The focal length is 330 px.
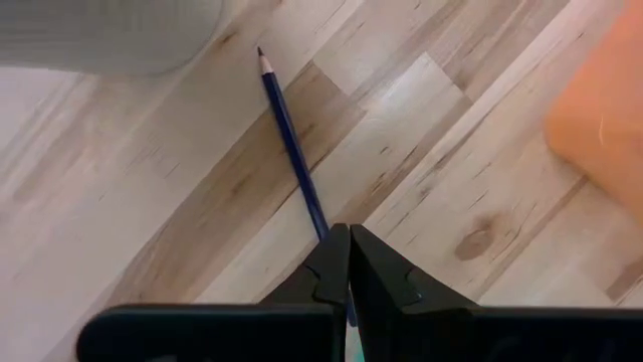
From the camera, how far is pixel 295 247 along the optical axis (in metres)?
0.197

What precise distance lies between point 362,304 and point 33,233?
0.645 feet

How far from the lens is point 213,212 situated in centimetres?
18.8

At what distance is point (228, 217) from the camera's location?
0.190 meters

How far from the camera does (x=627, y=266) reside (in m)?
0.222

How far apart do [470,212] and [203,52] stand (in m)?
0.183

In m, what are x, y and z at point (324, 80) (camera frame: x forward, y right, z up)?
(0.182, 0.000, 0.058)

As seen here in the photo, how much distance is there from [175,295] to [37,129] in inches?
4.62

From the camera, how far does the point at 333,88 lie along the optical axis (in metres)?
0.184

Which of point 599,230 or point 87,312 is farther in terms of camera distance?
point 599,230

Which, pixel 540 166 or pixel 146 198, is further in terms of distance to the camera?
pixel 540 166

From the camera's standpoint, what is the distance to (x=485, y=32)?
0.613ft

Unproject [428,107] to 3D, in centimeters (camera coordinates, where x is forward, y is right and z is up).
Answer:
(19.1, 6.1, 4.5)

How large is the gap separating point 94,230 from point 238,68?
0.123 m

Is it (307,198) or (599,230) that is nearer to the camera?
(307,198)

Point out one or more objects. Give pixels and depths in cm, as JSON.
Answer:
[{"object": "blue pencil", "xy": [291, 141], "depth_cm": 18.4}]

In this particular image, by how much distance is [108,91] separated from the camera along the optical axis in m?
0.172

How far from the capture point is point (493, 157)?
7.87 inches
